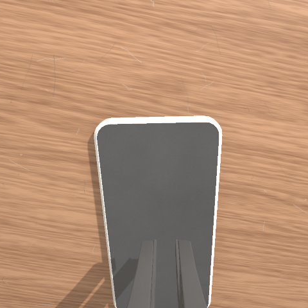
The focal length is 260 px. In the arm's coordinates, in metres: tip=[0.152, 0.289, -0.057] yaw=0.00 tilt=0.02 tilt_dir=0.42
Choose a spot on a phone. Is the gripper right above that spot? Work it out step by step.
Phone: pixel (158, 197)
Going straight down, the gripper lands at: (164, 212)
Error right in the picture ≈ -0.004 m
Error up in the picture ≈ 0.011 m
Picture right, in the arm's axes = (cos(yaw), sin(yaw)) = (cos(0.00), sin(0.00)) = (1.000, 0.000)
Picture up, in the arm's axes = (-sin(yaw), cos(yaw)) = (0.000, 1.000)
Move = error right × picture right + error up × picture up = -0.004 × (1.000, 0.000) + 0.011 × (0.000, 1.000) = (-0.004, 0.011) m
Target = tip + move = (0.152, 0.289) + (-0.004, 0.011) = (0.148, 0.300) m
Length of the move = √((-0.004)² + 0.011²) = 0.012 m
Lined up (within 0.02 m)? 0.012 < 0.02, so yes
